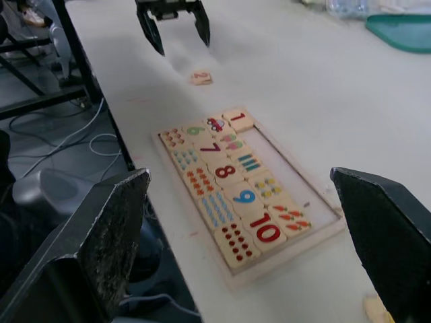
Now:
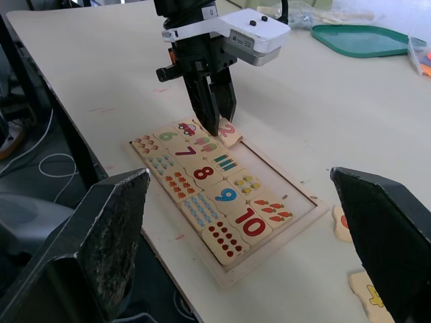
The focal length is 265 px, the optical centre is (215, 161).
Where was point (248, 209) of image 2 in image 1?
[264, 214]
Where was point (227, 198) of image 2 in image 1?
[245, 200]
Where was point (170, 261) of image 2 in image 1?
[180, 256]
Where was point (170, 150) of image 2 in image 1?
[195, 145]
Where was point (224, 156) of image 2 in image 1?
[249, 156]
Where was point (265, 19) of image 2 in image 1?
moved
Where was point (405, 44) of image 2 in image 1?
out of view
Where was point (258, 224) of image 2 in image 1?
[273, 231]
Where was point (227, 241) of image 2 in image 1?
[238, 245]
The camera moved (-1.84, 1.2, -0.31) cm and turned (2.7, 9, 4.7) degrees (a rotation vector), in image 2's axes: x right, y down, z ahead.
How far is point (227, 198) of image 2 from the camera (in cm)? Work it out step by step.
Same point in image 1: (245, 200)
Lens distortion: small
With the camera's turn undone = (245, 200) rotated by (-2.7, -9, -4.7) degrees = (207, 212)
Disparity in x = 207 - 227 = -20 px
Pixels from centre = 207 - 215 = -8 px
Depth = (focal length * move right - pixels from centre * move ahead) / disparity = (265 * (-1.84) - (-8) * (-0.31)) / (-20) = (-487.6 - 2.48) / (-20) = -490.08 / (-20) = 24.5 cm
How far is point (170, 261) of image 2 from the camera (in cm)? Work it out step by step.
Same point in image 1: (180, 256)
Lens distortion: small
With the camera's turn undone = (180, 256) rotated by (-2.7, -9, -4.7) degrees = (144, 278)
Disparity in x = 144 - 170 = -26 px
Pixels from centre = 144 - 215 = -71 px
Depth = (focal length * move right - pixels from centre * move ahead) / disparity = (265 * (-1.84) - (-71) * (-0.31)) / (-26) = (-487.6 - 22.01) / (-26) = -509.61 / (-26) = 19.6 cm
